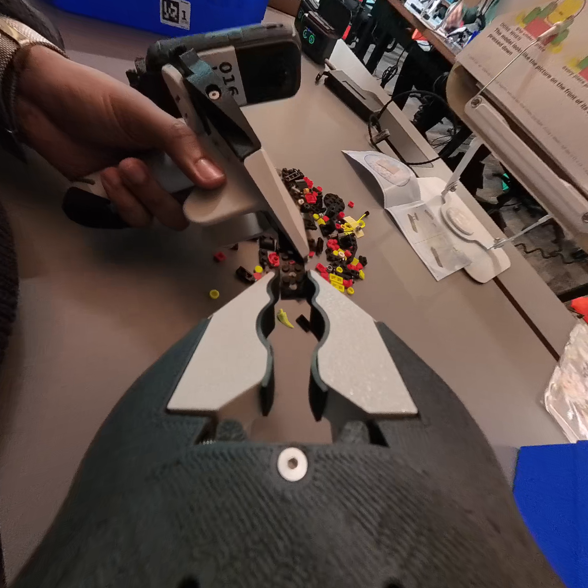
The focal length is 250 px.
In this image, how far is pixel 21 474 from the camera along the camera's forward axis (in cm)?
12.6

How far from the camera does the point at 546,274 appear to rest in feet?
7.69

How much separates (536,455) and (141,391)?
35.9 centimetres

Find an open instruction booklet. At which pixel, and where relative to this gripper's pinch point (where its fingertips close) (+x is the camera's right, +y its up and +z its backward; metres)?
(423, 222), offset (0.210, 0.101, -0.248)

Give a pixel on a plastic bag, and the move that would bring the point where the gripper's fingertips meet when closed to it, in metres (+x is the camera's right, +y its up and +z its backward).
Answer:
[572, 382], offset (0.413, -0.145, -0.213)

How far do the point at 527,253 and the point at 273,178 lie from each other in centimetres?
323.0

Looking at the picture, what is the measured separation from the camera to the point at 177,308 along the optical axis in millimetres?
194

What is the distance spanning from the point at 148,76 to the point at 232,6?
327 mm

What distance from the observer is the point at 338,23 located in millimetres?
522

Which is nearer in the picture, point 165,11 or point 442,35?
point 165,11

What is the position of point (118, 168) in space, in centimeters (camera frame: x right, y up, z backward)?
(-10.9, 7.8, -15.3)

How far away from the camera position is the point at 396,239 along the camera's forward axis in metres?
0.36

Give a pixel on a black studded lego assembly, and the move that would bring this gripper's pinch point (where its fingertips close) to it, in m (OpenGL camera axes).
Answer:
(291, 284), offset (-0.002, -0.009, 0.009)

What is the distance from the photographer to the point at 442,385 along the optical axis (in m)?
0.07

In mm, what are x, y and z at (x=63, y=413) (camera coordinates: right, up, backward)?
(-133, -69, -142)

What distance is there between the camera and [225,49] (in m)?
0.17

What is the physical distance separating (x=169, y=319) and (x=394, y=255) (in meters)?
0.29

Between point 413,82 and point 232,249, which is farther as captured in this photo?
point 413,82

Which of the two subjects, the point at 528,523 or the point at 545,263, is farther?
the point at 545,263

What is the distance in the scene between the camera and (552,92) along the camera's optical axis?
0.919ft
